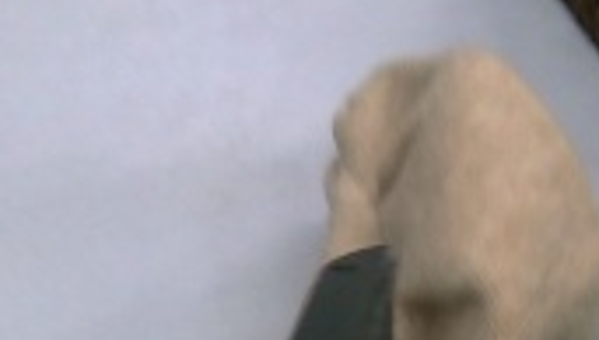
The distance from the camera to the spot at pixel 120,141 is 21.2 cm.
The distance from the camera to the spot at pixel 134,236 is 19.1 cm.
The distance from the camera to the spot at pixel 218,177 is 20.1 cm.
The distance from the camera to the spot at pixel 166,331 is 17.2 cm.
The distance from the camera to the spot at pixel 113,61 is 23.4 cm.
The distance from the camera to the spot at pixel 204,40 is 23.9 cm.
